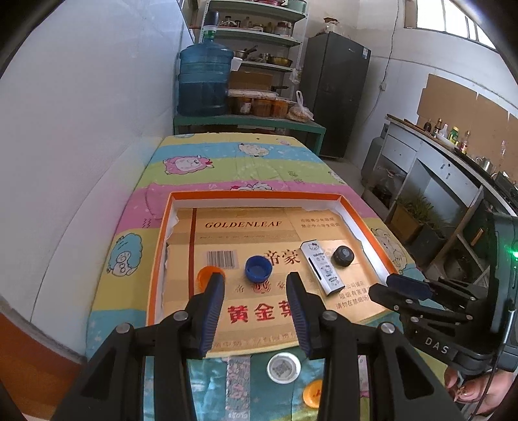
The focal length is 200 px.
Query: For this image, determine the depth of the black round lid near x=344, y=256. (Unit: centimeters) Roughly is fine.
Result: approx. 25 centimeters
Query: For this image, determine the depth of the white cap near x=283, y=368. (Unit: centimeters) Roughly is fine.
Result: approx. 15 centimeters
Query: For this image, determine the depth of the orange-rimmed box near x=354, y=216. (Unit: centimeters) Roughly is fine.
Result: approx. 31 centimeters
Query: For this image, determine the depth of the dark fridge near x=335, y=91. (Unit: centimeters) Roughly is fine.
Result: approx. 157 centimeters
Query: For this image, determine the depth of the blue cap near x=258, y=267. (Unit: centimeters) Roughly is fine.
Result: approx. 23 centimeters
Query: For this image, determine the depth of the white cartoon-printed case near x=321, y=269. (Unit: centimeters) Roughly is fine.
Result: approx. 23 centimeters
